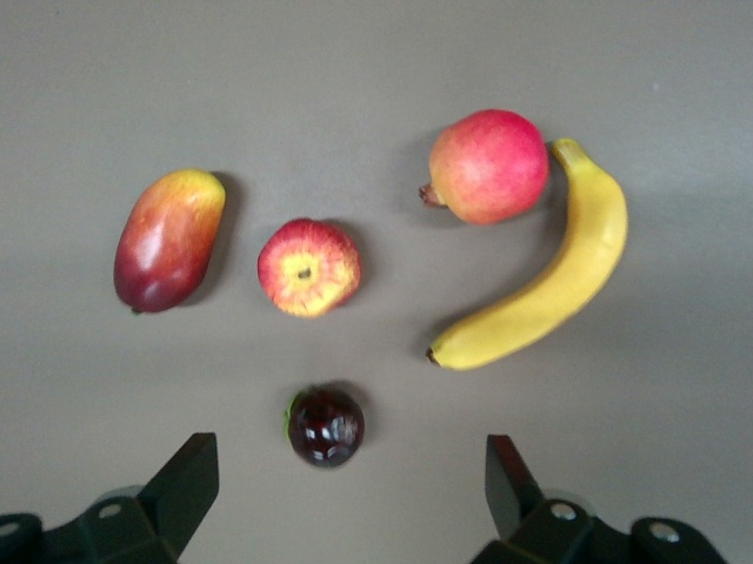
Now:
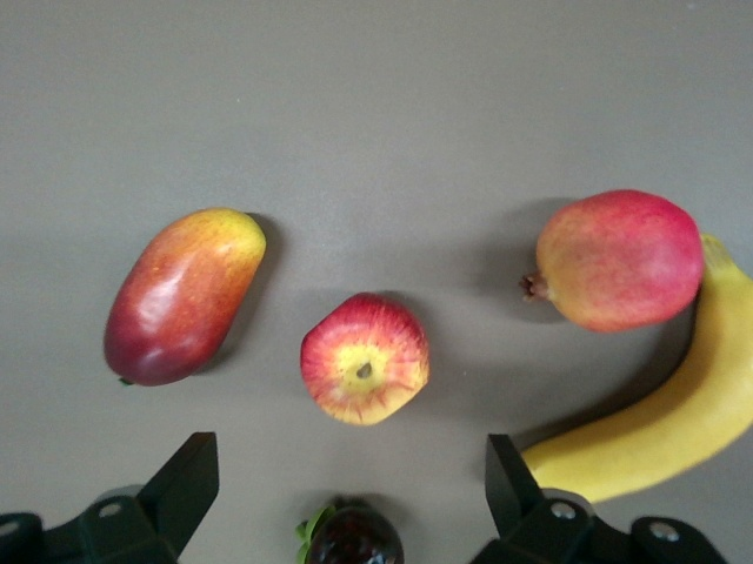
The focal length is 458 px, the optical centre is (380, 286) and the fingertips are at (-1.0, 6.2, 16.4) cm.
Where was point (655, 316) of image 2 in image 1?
[511, 203]
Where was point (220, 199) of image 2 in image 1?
[188, 163]
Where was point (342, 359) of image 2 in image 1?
[286, 267]
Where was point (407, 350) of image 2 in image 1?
[332, 253]
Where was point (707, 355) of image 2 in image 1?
[571, 233]
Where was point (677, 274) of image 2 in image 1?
[518, 167]
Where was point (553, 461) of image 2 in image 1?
[463, 330]
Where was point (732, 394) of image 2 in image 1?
[589, 259]
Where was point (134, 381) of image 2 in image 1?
[142, 310]
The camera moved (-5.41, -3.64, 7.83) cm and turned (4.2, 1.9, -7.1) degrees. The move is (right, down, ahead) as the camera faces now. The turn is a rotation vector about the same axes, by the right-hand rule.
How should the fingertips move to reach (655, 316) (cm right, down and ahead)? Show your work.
Same point in image 1: (511, 203)
Lens distortion: small
Corrected for the turn = (511, 203) rotated by (-4.2, -1.9, 7.1) degrees = (501, 253)
Parallax in x = 501 − 655 = -154 px
Pixels from centre = 501 − 380 = 121 px
Depth = (focal length × move right − pixels from centre × move ahead) / parallax = (458 × (-5.41) − 121 × 7.83) / (-154) = (-2477.78 − 947.43) / (-154) = -3425.21 / (-154) = 22.2 cm
Right of the camera ≈ 13.5 cm
Down from the camera ≈ 1.5 cm
Offset = (right, down, depth) − fingertips = (13.5, 1.5, 22.2) − (-1.0, 6.2, 16.4) = (14.5, -4.7, 5.8) cm
Between the fingers? no
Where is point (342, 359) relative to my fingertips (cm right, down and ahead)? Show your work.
Same point in image 1: (286, 267)
Lens distortion: small
Corrected for the turn = (286, 267) rotated by (-4.2, -1.9, 7.1) degrees = (271, 288)
Parallax in x = 271 − 342 = -71 px
Pixels from centre = 271 − 380 = -109 px
Depth = (focal length × move right − pixels from centre × move ahead) / parallax = (458 × (-5.41) − (-109) × 7.83) / (-71) = (-2477.78 − (-853.47)) / (-71) = -1624.31 / (-71) = 22.9 cm
Right of the camera = (x − centre x) × depth / focal length = (342 − 380) × 22.9 / 458 = -1.9 cm
Down from the camera = (y − centre y) × depth / focal length = (359 − 286) × 22.9 / 458 = 3.6 cm
Offset = (right, down, depth) − fingertips = (-1.9, 3.6, 22.9) − (-1.0, 6.2, 16.4) = (-0.9, -2.6, 6.5) cm
Between the fingers? no
